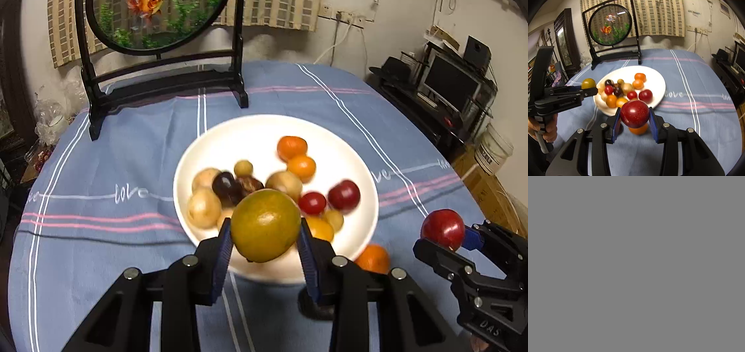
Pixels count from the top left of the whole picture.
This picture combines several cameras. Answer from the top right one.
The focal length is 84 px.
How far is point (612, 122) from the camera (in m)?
0.080
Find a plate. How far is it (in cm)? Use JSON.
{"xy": [650, 71], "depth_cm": 33.5}
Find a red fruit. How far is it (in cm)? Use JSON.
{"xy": [635, 114], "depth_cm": 9.0}
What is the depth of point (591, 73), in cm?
48.0
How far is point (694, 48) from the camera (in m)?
0.809
